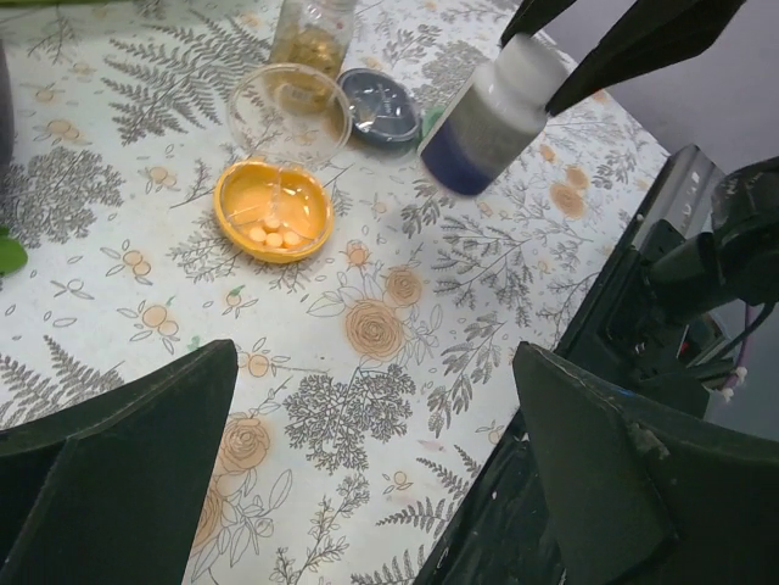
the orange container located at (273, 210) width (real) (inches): 2.9
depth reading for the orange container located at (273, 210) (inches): 12.0
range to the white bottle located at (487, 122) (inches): 10.0
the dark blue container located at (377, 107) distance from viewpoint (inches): 14.7
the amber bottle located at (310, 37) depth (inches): 12.2
